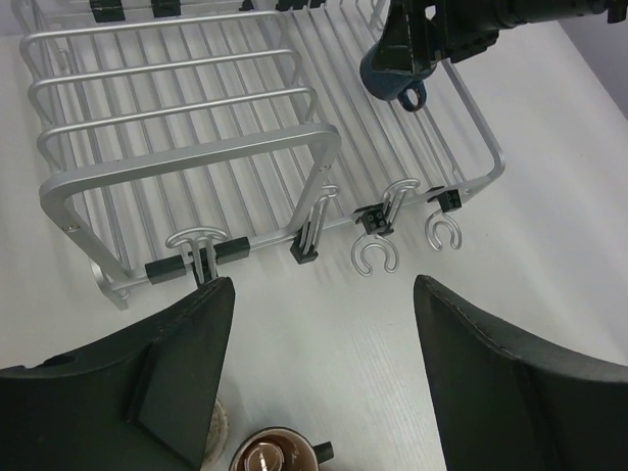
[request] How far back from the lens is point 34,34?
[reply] 0.212 meters
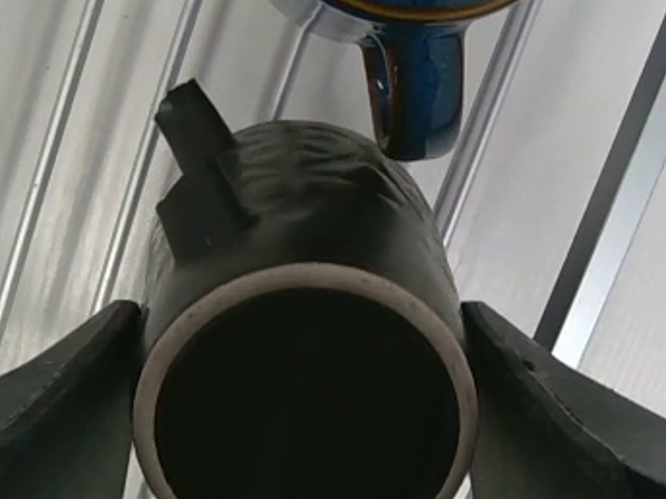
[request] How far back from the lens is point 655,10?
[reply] 0.231 meters
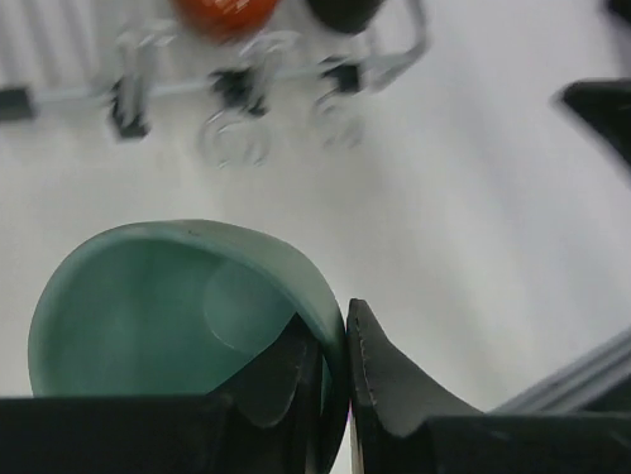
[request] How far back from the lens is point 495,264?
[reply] 0.509 meters
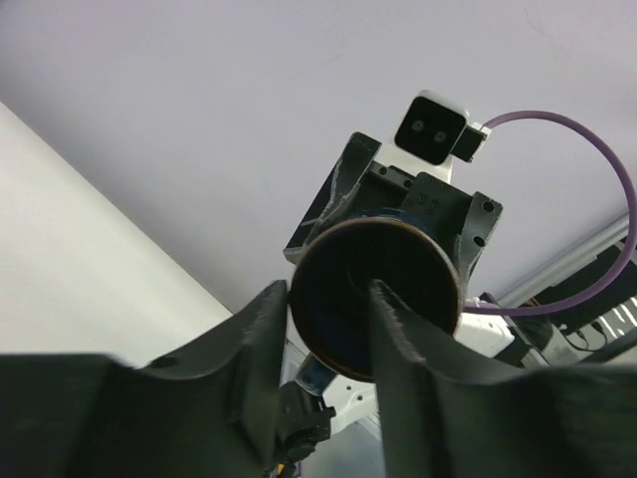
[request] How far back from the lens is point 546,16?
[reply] 0.614 meters
